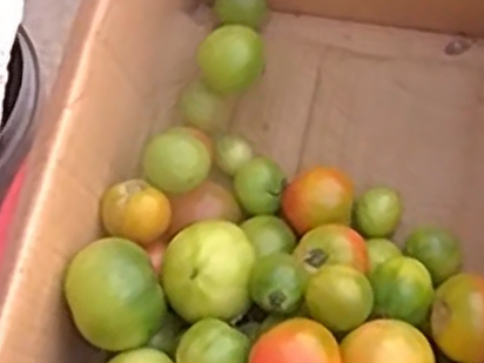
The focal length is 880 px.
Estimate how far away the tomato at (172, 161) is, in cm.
59.0
